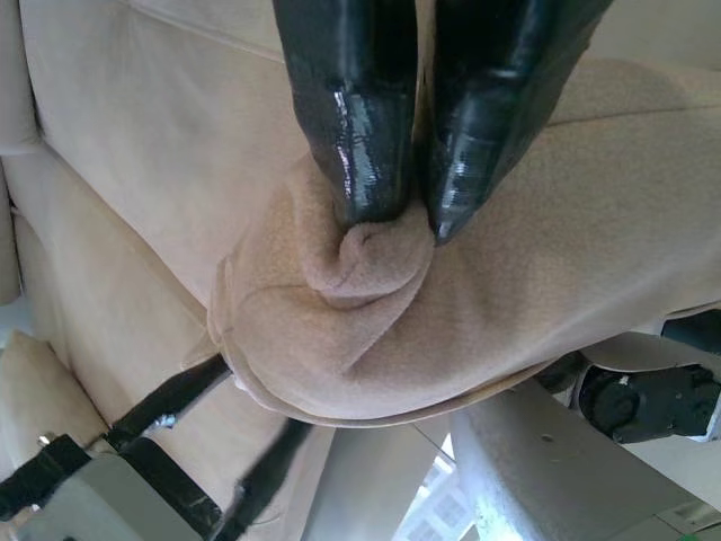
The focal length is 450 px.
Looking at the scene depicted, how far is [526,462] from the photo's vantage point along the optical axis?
0.794 ft

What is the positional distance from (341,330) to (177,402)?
0.118m

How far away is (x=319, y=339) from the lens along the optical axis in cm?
9.6

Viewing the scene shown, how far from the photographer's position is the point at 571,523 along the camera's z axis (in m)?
0.205

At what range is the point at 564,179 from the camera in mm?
111

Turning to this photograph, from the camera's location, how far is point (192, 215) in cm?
46.6

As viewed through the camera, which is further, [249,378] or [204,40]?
[204,40]

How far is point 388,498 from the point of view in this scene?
34.89 inches

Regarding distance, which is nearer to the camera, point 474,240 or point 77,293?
point 474,240

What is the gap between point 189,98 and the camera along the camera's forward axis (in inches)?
15.95

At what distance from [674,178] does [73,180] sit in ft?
2.975

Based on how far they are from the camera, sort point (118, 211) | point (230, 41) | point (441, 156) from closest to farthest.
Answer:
point (441, 156), point (230, 41), point (118, 211)

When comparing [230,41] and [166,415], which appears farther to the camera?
[230,41]

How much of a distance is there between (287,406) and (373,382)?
3.4 centimetres

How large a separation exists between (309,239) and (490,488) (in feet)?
0.719

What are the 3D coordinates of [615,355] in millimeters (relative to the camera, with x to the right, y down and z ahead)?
(214, 65, 382)

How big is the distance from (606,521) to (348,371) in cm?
17.5

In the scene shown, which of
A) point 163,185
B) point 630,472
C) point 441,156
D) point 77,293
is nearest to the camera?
point 441,156

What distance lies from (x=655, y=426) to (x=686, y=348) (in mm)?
80

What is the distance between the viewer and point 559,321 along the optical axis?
0.110 m

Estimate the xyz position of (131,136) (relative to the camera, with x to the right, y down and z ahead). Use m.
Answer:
(-0.262, -0.160, 0.510)

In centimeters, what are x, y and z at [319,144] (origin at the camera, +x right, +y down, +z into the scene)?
(-0.6, -2.0, 6.7)

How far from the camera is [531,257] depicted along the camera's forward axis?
4.21 inches
